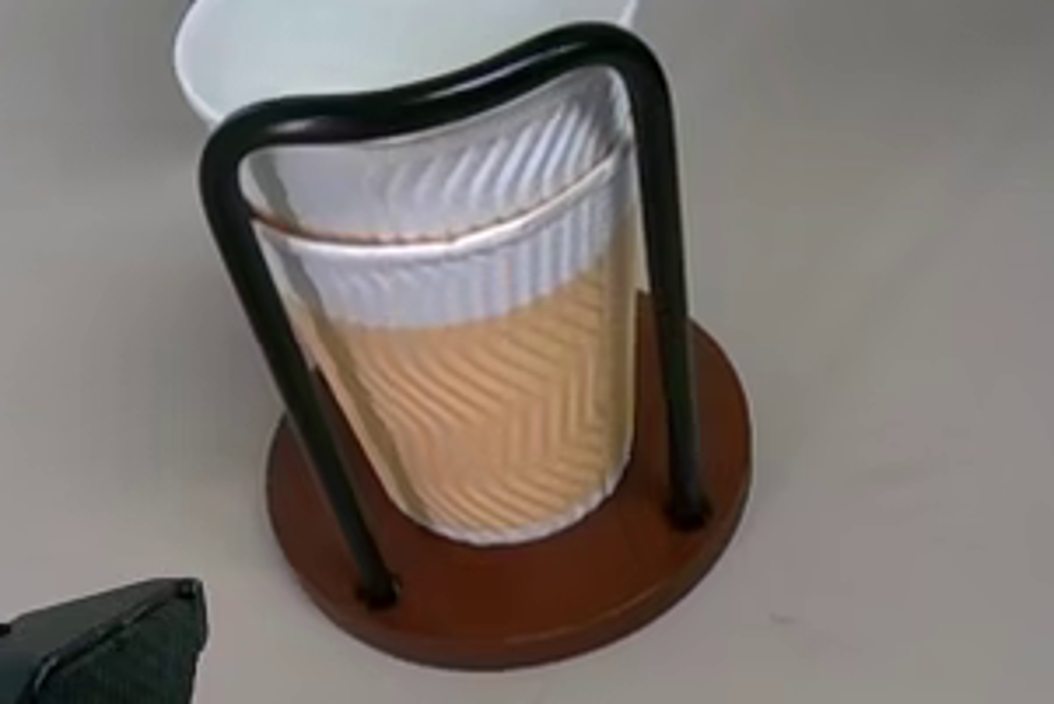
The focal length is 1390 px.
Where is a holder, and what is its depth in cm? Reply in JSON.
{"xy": [460, 607], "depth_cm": 26.6}
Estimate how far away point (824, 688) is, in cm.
26.1
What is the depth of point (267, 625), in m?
0.286
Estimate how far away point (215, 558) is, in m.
0.298
